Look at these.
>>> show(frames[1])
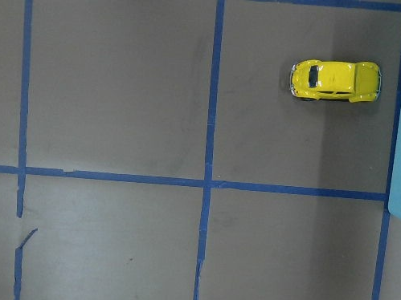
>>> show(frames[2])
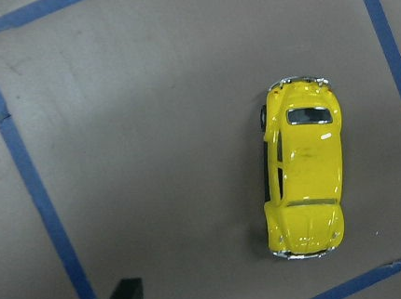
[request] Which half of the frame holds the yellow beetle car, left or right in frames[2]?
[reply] right
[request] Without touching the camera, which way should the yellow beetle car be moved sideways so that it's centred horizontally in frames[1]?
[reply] left
